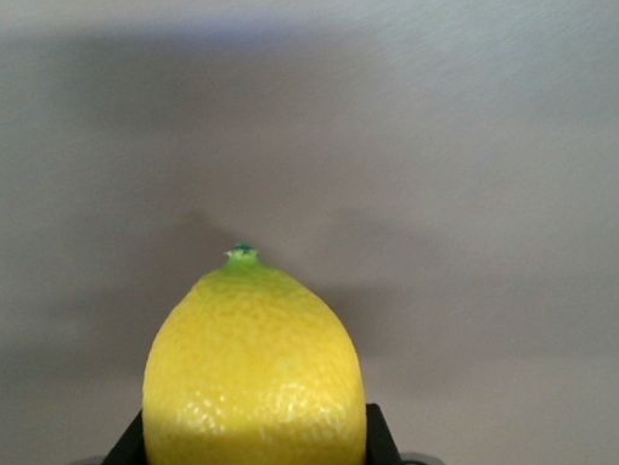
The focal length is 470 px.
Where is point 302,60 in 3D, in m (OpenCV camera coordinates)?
(-0.002, -0.053, 0.147)

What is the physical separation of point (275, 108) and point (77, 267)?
95 millimetres

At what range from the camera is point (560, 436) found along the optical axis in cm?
20.4

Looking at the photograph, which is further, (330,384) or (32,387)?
(32,387)

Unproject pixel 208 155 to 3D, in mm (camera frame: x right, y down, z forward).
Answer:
(-34, -26, 158)

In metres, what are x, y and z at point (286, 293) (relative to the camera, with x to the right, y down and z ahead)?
(-0.006, 0.017, 0.127)

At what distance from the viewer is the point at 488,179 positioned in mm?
161

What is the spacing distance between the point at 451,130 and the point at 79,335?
16.0cm

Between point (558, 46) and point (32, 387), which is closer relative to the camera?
point (558, 46)

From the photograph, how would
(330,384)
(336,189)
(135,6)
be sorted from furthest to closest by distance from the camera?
(336,189) → (135,6) → (330,384)

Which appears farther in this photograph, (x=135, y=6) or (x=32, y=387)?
(x=32, y=387)

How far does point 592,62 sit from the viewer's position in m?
0.147

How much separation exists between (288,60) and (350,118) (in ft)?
0.087

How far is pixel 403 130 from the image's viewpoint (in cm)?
15.5

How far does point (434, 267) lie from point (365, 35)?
0.083 meters

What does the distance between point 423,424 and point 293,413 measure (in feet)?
0.382

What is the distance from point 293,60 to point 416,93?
4.0 cm

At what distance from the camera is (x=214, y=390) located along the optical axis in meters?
0.108

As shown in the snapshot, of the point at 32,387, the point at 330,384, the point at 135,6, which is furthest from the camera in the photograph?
the point at 32,387

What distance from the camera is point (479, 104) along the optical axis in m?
0.151

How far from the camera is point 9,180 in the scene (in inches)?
6.28

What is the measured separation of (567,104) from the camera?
0.497ft

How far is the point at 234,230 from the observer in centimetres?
16.9
